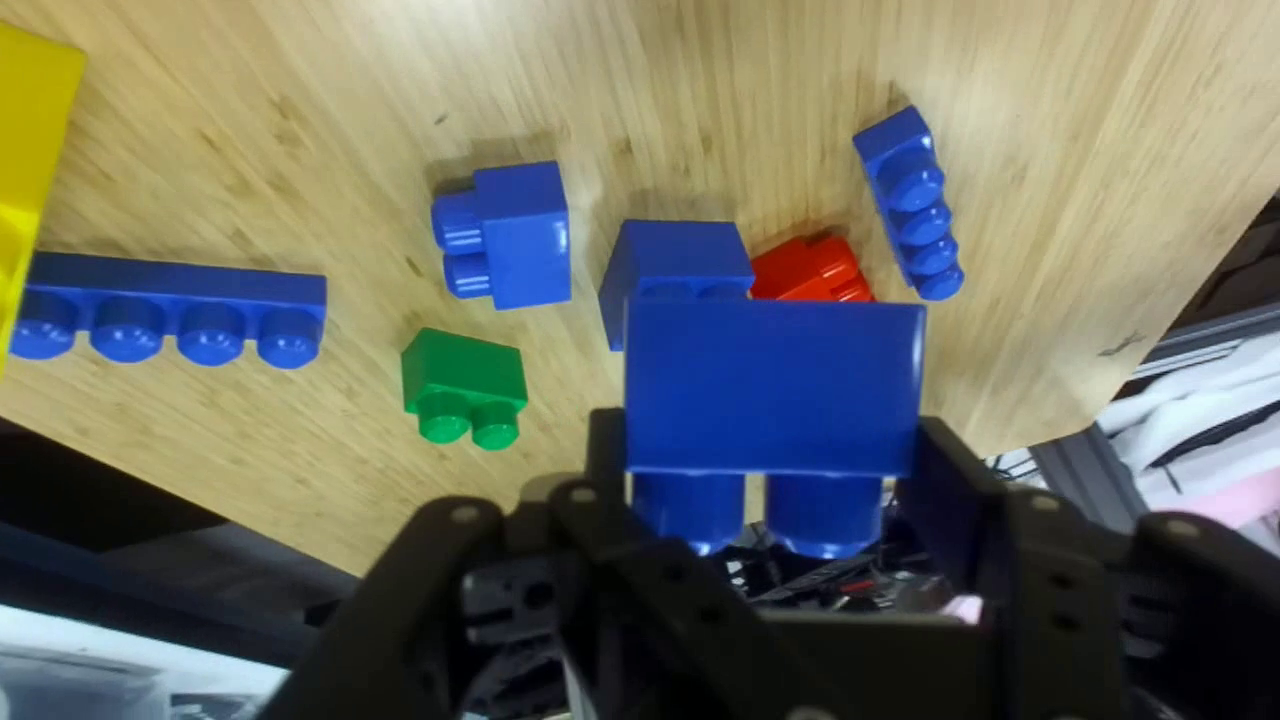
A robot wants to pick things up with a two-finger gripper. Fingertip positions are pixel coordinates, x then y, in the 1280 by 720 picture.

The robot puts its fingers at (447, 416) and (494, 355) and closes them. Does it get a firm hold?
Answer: Yes

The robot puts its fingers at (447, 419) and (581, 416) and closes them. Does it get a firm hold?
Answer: No

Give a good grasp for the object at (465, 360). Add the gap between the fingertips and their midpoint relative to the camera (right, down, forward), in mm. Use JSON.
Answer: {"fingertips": [[388, 384], [537, 391]], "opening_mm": 83, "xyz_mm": [-97, 14, 413]}

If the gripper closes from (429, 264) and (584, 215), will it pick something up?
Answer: Yes

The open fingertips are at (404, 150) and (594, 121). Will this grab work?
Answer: No

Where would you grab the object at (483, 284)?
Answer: [[415, 239], [582, 217]]

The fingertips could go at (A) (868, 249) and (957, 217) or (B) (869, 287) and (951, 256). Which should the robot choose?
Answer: A

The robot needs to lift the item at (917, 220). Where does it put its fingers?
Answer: [[859, 229], [952, 187]]

